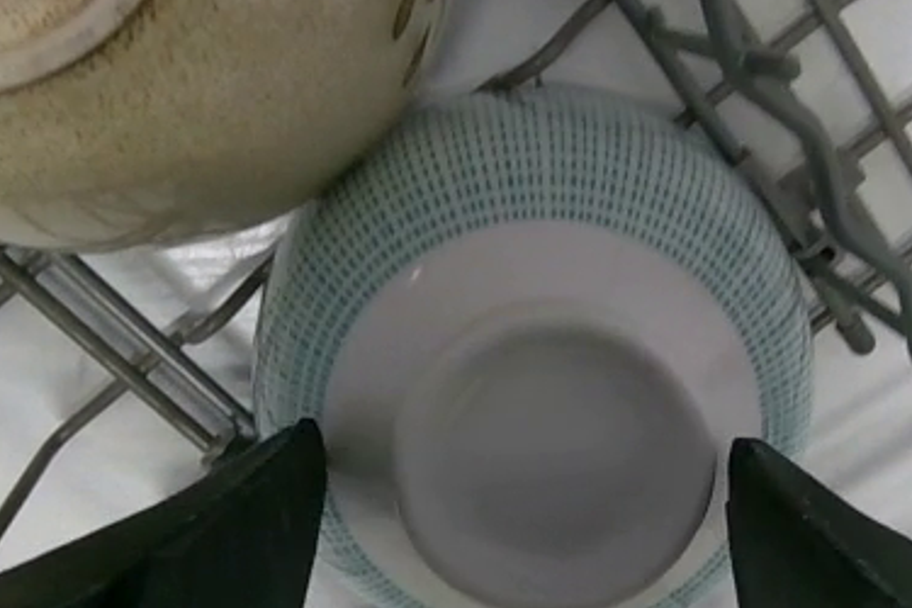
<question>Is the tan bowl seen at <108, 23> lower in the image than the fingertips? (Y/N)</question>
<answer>N.</answer>
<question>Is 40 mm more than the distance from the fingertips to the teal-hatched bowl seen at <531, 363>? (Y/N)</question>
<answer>Y</answer>
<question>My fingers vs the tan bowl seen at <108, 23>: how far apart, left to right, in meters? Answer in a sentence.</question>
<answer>Relative to the jaws, the side-to-side position of the tan bowl seen at <108, 23> is 0.044 m to the left.</answer>
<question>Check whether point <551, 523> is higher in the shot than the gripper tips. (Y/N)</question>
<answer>N.</answer>
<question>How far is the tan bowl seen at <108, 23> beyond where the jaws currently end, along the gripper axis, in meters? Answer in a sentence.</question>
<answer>Ignoring sideways offset, the tan bowl seen at <108, 23> is ahead of the fingertips along the gripper's axis by 0.010 m.</answer>
